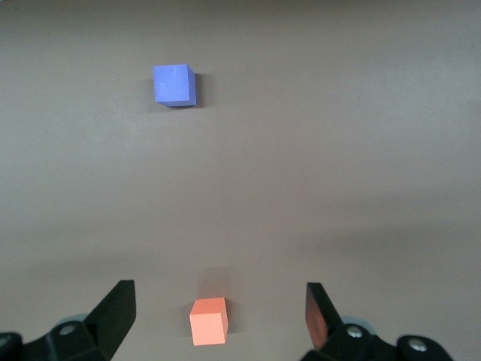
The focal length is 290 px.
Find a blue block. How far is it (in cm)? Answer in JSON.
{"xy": [174, 80], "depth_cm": 49.5}
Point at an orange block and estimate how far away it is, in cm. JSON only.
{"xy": [209, 323], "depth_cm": 55.0}
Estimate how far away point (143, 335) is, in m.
0.621
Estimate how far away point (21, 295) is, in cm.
61.8
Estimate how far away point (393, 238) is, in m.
0.574
